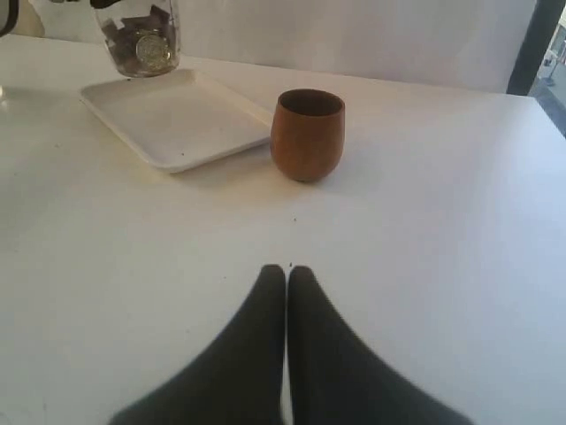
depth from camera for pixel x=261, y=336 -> Roughly 8.1 cm from the viewpoint.
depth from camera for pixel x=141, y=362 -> Roughly 27.1 cm from the viewpoint.
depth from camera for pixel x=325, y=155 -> Roughly 41.5 cm from the viewpoint.
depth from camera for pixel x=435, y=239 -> Roughly 38.5 cm from the viewpoint.
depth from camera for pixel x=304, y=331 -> Roughly 8.4 cm from the viewpoint.
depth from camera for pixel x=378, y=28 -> Roughly 67.6 cm from the viewpoint.
